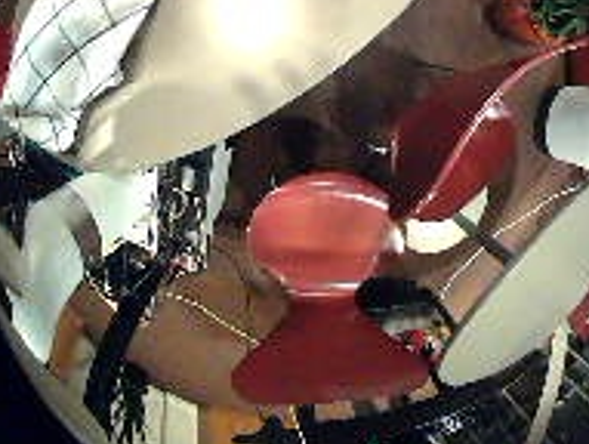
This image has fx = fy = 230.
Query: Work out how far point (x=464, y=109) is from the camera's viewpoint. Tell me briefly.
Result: 8.6 inches, roughly.
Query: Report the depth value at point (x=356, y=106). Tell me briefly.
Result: Looks like 35.1 inches.
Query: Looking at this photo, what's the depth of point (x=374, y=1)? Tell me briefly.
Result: 5.9 inches from the camera.
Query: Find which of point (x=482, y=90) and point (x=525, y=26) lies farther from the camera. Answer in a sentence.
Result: Point (x=525, y=26) is the more distant one.
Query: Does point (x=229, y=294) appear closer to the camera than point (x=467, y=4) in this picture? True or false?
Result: false
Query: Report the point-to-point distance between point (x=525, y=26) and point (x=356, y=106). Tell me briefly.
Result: About 34.5 inches, straight-line.
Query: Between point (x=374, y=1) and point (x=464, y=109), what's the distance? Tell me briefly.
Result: Just about 7.2 inches.
